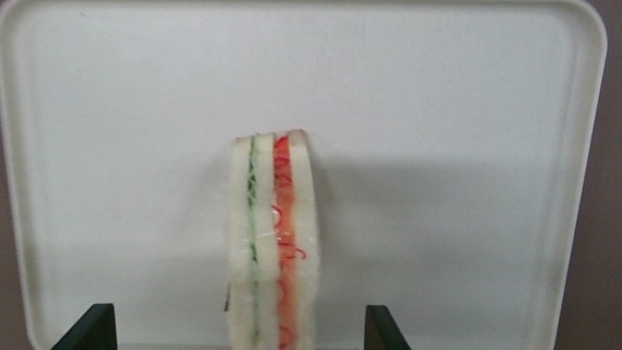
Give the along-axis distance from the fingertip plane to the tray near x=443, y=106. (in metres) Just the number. 0.123
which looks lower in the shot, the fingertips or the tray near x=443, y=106 the fingertips
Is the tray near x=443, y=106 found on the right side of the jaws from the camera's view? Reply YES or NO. YES
